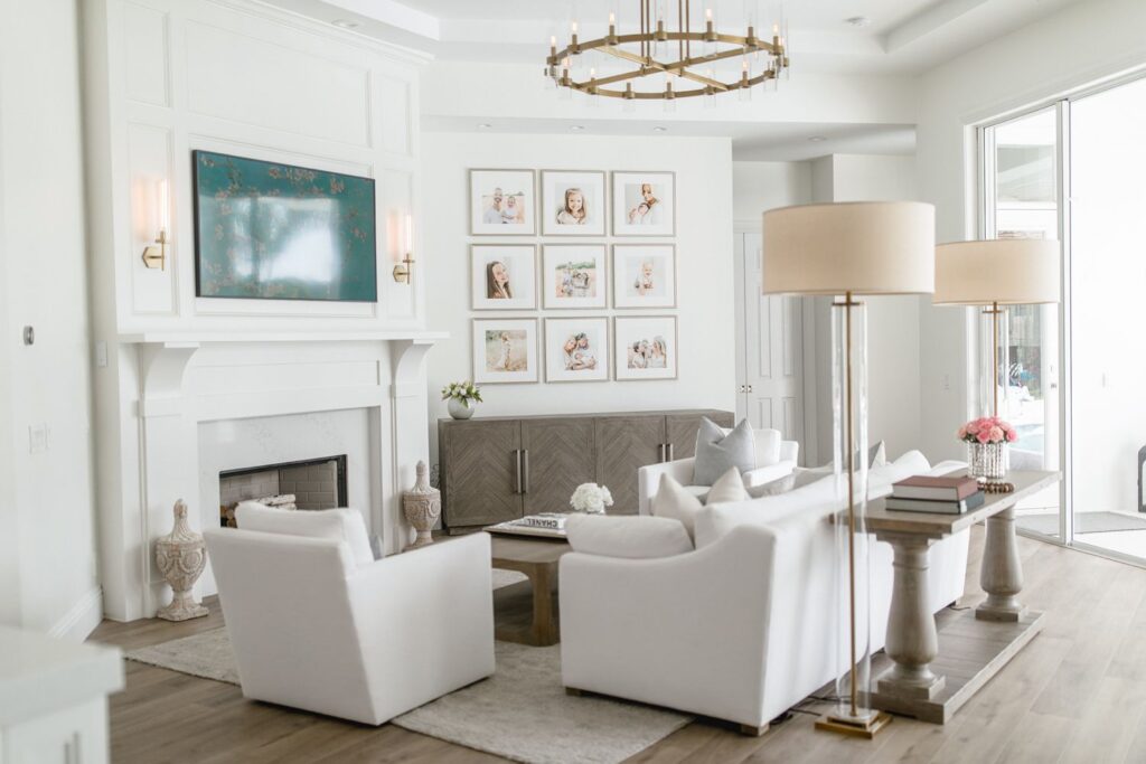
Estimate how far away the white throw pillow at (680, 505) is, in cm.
377.1
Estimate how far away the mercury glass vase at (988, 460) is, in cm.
443.0
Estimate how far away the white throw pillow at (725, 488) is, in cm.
391.6
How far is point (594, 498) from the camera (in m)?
5.23
